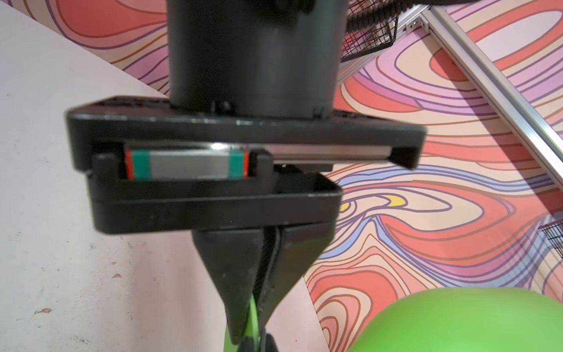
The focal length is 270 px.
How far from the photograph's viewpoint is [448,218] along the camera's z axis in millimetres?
529

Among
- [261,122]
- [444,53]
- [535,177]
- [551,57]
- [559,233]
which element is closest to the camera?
[261,122]

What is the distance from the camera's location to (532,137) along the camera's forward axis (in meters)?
0.467

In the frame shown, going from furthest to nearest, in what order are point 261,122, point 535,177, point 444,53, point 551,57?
point 444,53, point 551,57, point 535,177, point 261,122

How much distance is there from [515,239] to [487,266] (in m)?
0.058

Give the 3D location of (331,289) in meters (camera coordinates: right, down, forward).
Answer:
(0.106, 0.234, 0.584)

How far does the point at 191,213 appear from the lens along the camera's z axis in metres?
0.067

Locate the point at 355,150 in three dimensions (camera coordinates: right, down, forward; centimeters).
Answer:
(2.1, -0.7, 8.3)

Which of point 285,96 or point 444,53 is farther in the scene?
point 444,53

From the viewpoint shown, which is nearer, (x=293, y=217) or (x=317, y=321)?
(x=293, y=217)

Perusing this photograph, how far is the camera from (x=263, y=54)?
0.225 feet

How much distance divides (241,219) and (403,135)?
2.14 inches

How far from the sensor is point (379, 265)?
557 millimetres

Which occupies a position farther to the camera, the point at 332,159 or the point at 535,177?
the point at 535,177

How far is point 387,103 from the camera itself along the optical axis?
2.071 ft

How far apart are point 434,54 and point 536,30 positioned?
146mm

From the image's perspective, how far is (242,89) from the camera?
0.070m

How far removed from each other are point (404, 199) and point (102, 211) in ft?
1.921

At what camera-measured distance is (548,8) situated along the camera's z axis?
538 mm

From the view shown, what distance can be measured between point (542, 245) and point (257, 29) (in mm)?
590

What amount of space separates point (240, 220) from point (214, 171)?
1.5 centimetres

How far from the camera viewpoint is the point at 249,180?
0.232 feet

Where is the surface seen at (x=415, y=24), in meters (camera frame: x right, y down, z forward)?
(0.278, -0.296, 0.625)
